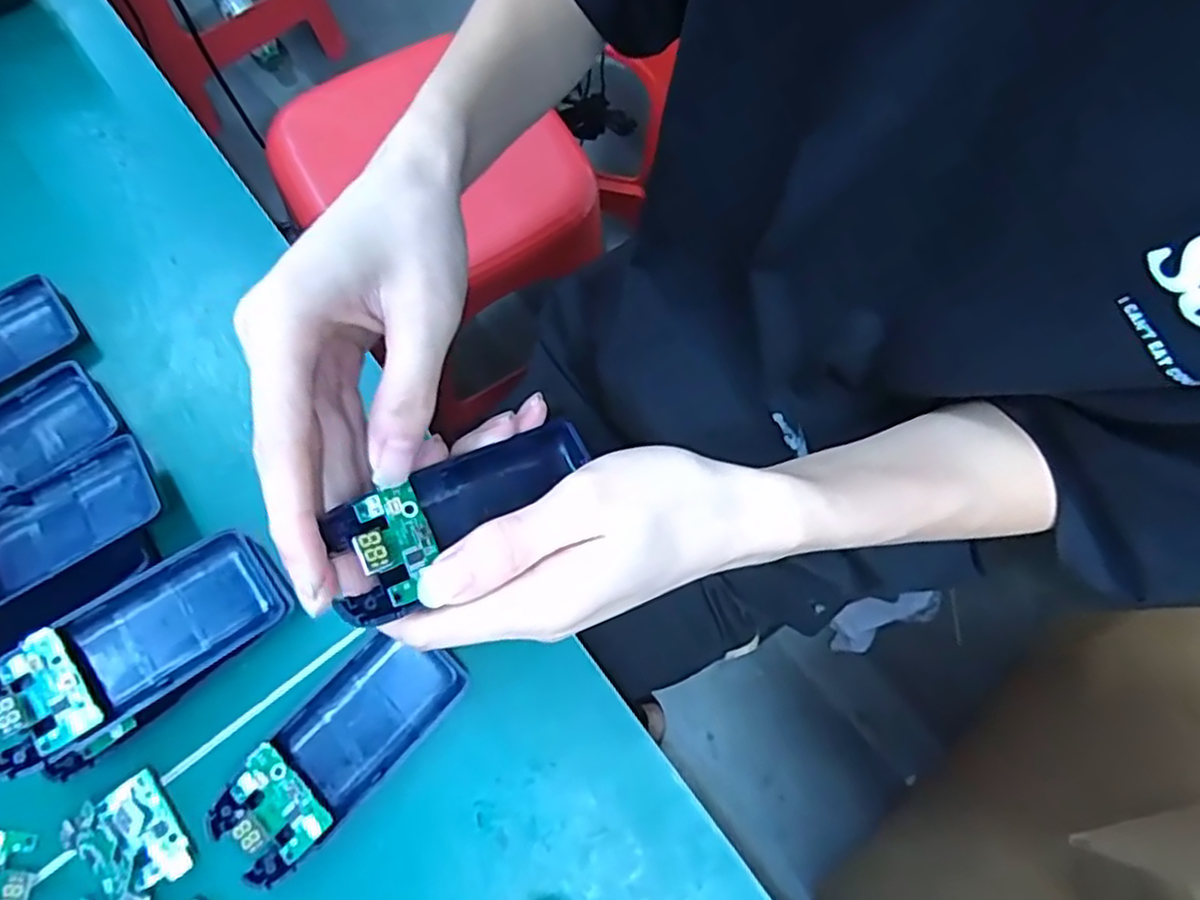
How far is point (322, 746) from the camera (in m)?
0.267
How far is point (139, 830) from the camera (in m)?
0.258
